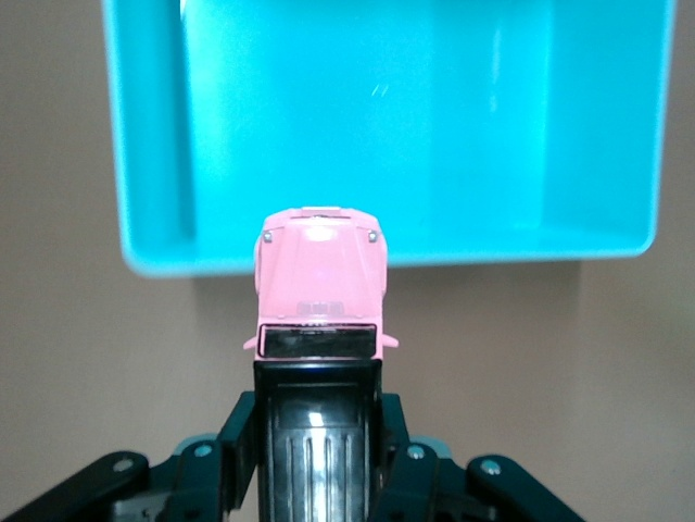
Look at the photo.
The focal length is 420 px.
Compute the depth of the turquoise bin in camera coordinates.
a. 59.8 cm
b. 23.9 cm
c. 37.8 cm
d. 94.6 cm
b

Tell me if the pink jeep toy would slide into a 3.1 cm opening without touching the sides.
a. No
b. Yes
a

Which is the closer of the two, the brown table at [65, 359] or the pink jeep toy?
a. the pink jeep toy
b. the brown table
a

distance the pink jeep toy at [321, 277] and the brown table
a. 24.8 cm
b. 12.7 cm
a

